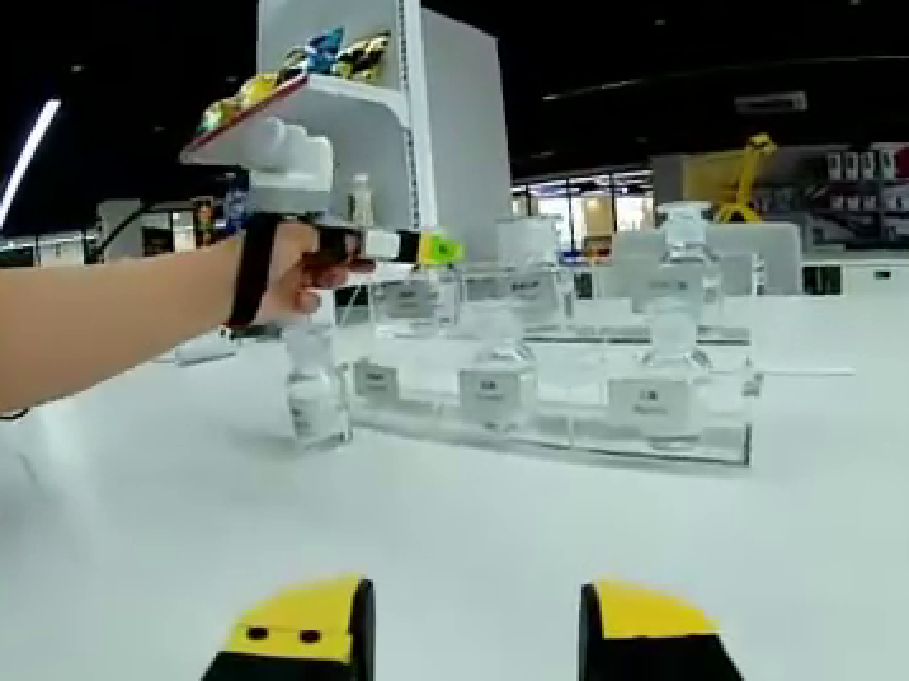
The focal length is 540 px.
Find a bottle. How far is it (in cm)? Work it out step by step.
Location: (501, 377)
Edges: (497, 301), (497, 430)
Span in pixels = 430 − 301 = 129 px
Actual span ≈ 9.1 cm
Distance = focal length × actual span / span in pixels = 540 × 9.1 / 129 = 38.1 cm
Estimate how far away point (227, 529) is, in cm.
25.5
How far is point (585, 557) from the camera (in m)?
0.214
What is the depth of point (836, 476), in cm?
24.0
